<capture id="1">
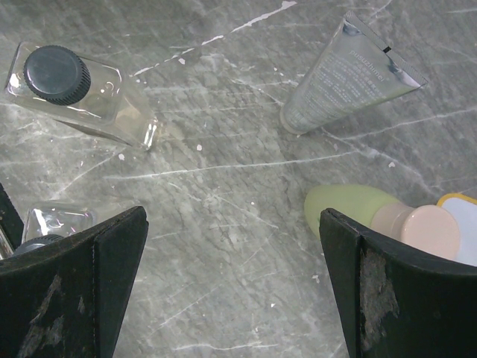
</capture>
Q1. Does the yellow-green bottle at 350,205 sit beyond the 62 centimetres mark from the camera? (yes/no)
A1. no

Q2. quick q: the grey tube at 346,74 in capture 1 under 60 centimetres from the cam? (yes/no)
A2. yes

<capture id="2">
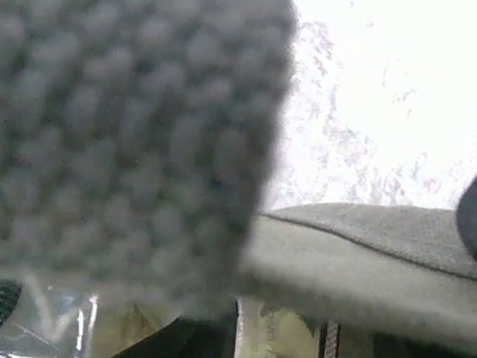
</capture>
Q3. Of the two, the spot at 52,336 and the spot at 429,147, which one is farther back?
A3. The spot at 429,147 is the more distant one.

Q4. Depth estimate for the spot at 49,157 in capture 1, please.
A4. Around 34.5 centimetres.

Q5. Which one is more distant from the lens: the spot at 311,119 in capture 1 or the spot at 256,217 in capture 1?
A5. The spot at 256,217 in capture 1 is further.

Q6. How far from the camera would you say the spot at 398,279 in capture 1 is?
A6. I'd say 7.8 centimetres.

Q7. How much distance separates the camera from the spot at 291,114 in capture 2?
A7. Maybe 31.9 centimetres.

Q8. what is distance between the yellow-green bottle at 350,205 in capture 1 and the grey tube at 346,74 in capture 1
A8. Approximately 11.8 centimetres.

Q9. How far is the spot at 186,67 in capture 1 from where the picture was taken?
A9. That's 37.2 centimetres.

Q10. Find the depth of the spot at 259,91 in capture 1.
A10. Maybe 38.4 centimetres.

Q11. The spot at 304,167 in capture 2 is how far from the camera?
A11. The camera is 31.9 centimetres from the spot at 304,167 in capture 2.

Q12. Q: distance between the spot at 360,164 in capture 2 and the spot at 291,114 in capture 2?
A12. Estimated: 5.2 centimetres.

